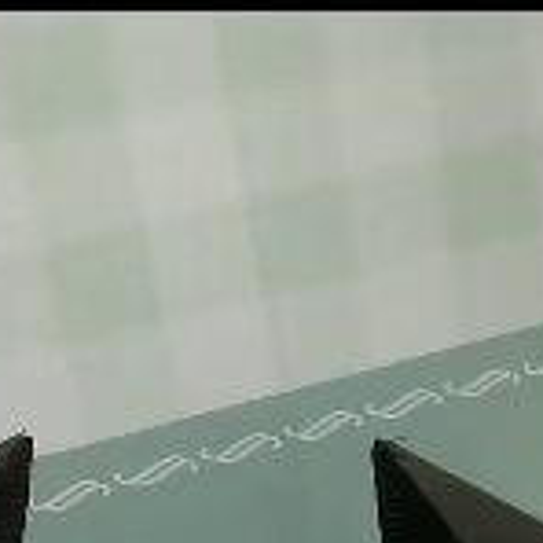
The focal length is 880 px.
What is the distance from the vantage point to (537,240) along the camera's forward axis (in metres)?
0.36

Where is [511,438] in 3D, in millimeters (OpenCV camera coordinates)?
(101, 70, 373)

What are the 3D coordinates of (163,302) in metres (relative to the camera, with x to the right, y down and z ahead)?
(-0.041, 0.012, 0.330)

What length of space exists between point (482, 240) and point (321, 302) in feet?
0.23

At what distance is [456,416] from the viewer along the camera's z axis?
36.5 centimetres

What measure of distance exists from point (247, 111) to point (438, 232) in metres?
0.09

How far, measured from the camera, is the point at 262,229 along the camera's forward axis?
336mm

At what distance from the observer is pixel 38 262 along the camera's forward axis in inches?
12.48

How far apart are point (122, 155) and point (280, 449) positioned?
5.10 inches

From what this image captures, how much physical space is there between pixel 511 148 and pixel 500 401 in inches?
4.05

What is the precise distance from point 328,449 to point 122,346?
0.09m

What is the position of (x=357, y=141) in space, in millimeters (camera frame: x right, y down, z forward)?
(32, -49, 342)

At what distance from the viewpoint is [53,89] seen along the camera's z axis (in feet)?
1.02

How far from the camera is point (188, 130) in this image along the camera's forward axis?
325 mm

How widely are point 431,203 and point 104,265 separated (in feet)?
0.42

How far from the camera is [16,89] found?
1.013ft

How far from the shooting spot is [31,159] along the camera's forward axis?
1.026 feet

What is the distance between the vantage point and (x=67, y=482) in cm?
32.7
